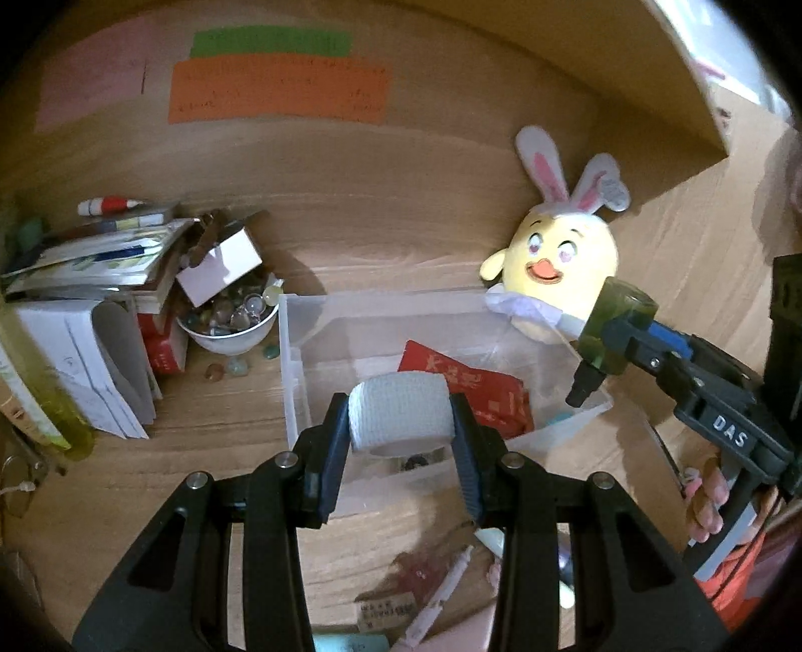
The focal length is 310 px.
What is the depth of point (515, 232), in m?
0.418
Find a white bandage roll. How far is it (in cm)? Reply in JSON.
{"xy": [399, 415], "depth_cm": 10.0}
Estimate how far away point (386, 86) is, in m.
0.232
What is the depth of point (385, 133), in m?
0.267
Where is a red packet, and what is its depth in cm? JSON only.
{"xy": [496, 397], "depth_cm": 26.4}
